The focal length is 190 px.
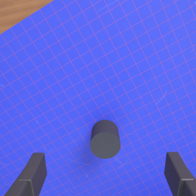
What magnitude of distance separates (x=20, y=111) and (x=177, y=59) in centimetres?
14.8

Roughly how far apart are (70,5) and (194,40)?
10.4 cm

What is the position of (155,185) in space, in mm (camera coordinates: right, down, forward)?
(61, 92, 202)

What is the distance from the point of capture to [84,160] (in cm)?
19.4

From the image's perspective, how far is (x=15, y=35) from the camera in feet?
0.52

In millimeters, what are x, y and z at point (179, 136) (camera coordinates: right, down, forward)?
(78, 38, 184)

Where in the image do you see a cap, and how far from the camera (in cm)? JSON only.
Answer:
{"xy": [105, 139], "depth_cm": 15.9}

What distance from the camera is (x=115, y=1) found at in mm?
150

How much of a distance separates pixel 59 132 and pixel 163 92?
4.09 inches

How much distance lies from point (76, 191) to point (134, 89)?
126mm

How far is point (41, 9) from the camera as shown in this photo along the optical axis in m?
0.15

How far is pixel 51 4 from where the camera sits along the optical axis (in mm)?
151

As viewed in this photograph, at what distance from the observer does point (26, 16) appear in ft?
0.52

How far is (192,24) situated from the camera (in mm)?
153

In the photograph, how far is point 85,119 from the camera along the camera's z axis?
18.1cm
